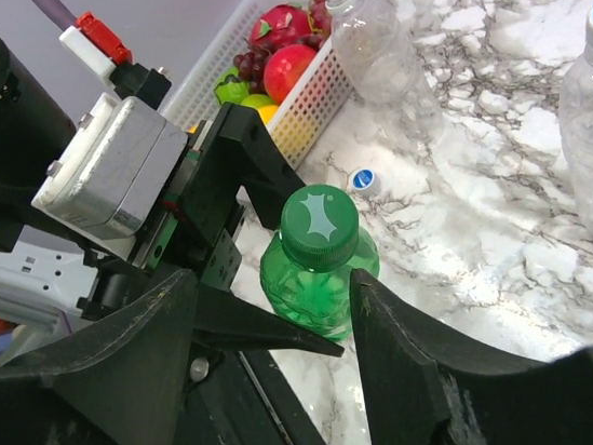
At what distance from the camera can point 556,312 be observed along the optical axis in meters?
0.336

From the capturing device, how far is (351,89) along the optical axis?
1.900ft

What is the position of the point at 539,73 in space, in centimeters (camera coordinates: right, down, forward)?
(25.1, -15.3, 43.8)

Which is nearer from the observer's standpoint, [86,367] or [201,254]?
[86,367]

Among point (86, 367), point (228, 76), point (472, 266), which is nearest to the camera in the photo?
point (86, 367)

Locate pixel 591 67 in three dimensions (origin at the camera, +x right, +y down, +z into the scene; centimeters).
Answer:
(14.8, -7.8, 21.4)

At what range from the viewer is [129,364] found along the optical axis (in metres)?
0.085

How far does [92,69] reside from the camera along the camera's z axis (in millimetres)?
140

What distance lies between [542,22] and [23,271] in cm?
61.6

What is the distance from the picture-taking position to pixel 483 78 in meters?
0.475

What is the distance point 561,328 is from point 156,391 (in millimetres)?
334

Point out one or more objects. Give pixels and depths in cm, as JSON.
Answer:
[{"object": "green cap", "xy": [319, 225], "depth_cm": 15.6}]

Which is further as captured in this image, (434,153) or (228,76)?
(228,76)

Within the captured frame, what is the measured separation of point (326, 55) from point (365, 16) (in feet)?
0.451

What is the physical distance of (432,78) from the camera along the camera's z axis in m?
0.518

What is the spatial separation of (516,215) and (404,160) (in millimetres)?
142

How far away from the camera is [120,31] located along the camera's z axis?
2.014 ft

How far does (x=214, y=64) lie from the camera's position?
669mm
